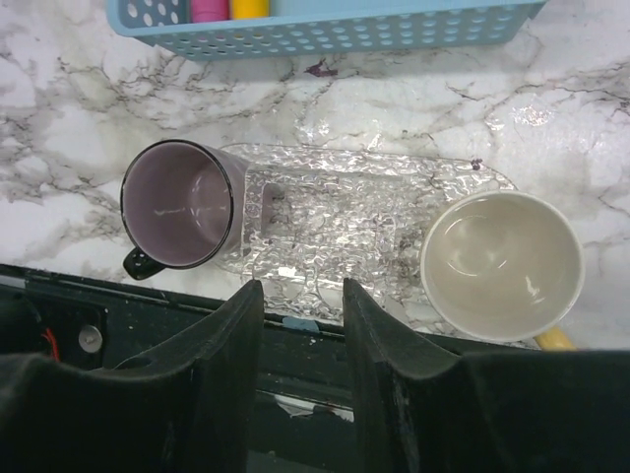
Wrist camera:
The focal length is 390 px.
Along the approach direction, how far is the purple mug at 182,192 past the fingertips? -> Roughly 16.2 cm.
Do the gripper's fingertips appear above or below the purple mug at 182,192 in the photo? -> Below.
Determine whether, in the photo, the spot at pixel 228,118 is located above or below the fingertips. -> Above.
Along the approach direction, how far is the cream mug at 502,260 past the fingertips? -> Roughly 9.5 cm.
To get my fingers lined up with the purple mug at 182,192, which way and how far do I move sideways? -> 10.9 cm left.
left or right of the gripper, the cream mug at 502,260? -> Right.
